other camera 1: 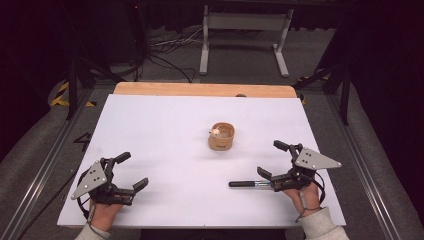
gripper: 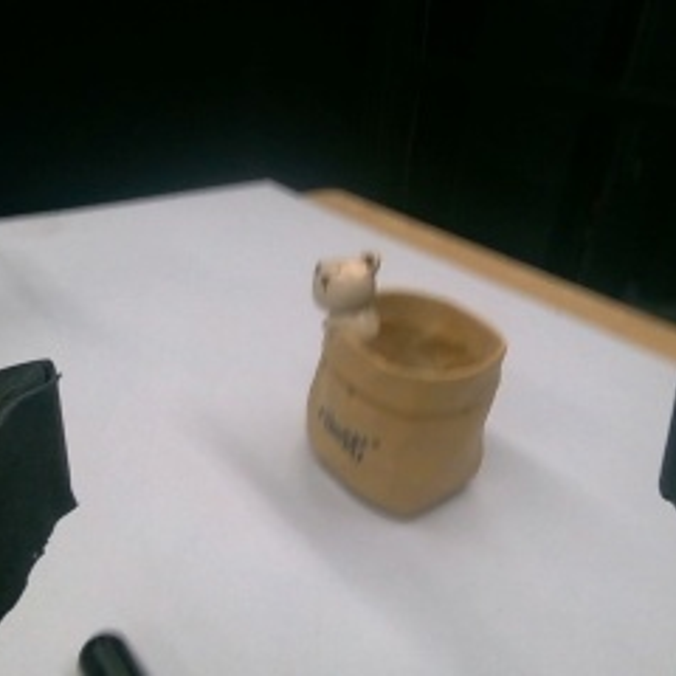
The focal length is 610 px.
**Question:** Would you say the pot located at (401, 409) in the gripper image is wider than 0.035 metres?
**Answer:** yes

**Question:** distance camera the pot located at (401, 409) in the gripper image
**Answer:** roughly 0.242 metres

